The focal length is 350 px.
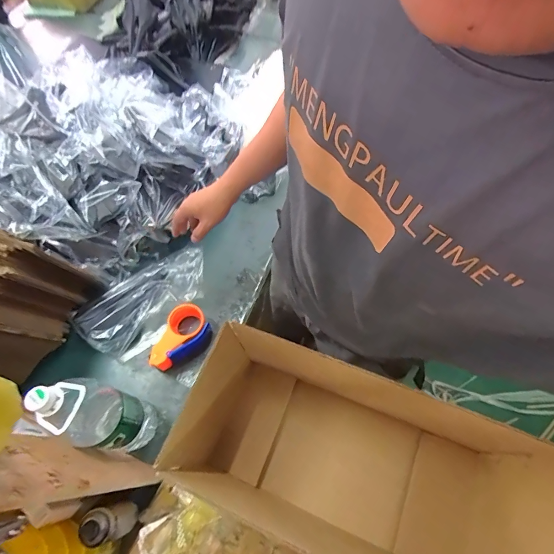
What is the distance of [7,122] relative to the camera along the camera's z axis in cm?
81.8

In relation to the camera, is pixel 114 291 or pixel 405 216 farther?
pixel 114 291

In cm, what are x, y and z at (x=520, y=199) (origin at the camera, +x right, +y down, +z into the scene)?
(13.0, -4.1, 18.9)

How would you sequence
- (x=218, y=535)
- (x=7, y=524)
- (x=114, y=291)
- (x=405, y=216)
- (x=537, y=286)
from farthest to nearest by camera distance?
(x=114, y=291) > (x=218, y=535) > (x=7, y=524) > (x=405, y=216) > (x=537, y=286)

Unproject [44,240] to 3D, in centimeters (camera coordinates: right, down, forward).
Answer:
(-53.5, -8.4, 81.7)

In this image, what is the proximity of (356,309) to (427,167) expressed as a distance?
8.17 inches

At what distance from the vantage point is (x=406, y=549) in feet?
2.31

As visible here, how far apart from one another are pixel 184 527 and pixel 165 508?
0.05 meters

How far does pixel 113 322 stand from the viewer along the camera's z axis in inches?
31.80

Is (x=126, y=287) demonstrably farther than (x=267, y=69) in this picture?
No

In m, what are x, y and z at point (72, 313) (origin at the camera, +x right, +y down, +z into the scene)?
(-0.473, 0.084, 0.822)

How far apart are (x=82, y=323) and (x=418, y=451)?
80.5cm

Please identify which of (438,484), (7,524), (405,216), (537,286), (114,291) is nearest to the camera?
(537,286)

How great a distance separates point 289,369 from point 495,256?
0.70m

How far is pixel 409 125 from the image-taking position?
212 millimetres

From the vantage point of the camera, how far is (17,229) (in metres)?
0.75

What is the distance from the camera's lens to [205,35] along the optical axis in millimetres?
1302

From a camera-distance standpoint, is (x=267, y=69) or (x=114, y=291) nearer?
(x=114, y=291)

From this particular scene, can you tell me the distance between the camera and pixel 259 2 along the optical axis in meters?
1.43

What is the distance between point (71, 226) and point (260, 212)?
473 mm

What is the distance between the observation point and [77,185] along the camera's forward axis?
0.83 metres

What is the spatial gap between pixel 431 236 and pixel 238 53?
54.08 inches

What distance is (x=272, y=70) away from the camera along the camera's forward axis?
128.7 cm
